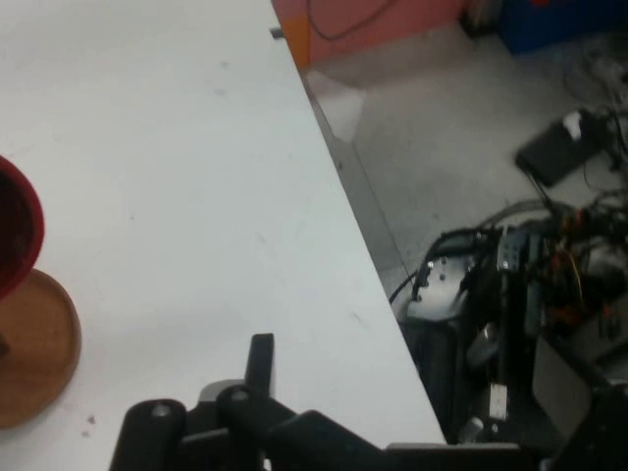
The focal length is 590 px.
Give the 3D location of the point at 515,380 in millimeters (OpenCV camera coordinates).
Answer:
(254, 184, 756)

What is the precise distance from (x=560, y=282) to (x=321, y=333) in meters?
0.405

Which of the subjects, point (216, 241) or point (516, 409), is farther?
point (516, 409)

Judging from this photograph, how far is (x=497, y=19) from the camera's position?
1.342 meters

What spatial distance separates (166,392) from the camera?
19.55 inches

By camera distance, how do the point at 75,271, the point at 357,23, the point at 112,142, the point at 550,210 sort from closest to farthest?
the point at 75,271, the point at 112,142, the point at 550,210, the point at 357,23

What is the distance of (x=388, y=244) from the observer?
1.136 m

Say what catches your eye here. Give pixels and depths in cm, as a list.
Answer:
- red mug (18, 238): 35.9 cm

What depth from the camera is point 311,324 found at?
520 millimetres

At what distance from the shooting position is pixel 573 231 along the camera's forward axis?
79.7cm

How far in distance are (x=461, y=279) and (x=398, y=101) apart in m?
0.498

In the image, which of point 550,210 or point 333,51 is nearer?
point 550,210

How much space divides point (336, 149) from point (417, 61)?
30.2 centimetres

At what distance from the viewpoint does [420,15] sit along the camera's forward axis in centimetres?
134.5

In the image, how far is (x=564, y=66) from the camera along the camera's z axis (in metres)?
1.332

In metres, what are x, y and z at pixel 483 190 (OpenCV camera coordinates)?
(0.337, -0.088, 1.189)

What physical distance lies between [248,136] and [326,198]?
109 millimetres

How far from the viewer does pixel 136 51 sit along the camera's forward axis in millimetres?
666
